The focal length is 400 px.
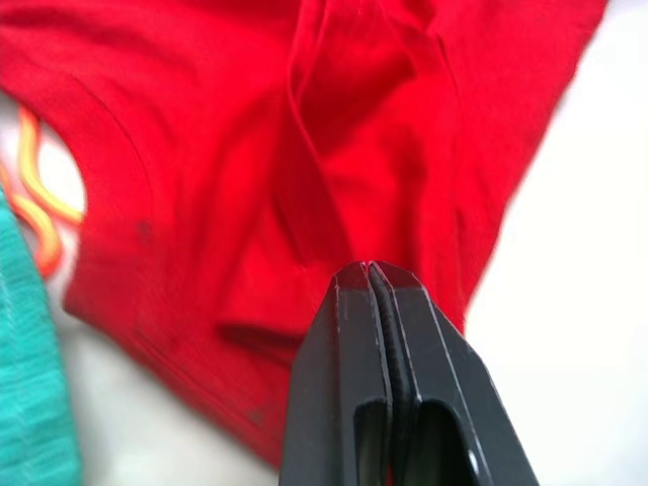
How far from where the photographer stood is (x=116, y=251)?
10.6cm

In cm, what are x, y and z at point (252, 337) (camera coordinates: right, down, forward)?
(-1.8, 2.4, 9.9)

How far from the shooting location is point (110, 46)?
138mm

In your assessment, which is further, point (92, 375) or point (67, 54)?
point (67, 54)

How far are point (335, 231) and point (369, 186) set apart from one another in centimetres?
2.1

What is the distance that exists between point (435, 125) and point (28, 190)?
0.422ft

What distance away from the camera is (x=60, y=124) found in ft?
0.41

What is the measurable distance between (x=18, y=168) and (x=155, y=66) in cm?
5.4

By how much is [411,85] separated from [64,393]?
0.14 m

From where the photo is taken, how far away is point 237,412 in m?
0.09

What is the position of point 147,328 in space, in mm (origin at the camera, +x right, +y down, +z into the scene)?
(-43, 21, 96)

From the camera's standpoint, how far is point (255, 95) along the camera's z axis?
0.13 m

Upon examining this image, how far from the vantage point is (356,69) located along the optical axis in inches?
5.26

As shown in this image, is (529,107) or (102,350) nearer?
(102,350)

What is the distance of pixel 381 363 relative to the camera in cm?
6.1

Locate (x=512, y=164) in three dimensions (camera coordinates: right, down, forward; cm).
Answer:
(6.7, -2.7, 14.1)

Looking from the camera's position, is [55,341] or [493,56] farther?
[493,56]

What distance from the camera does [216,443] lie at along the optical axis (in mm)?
95

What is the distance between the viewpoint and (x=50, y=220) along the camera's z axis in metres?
0.11

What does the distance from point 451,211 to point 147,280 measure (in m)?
0.09

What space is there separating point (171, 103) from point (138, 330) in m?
0.08
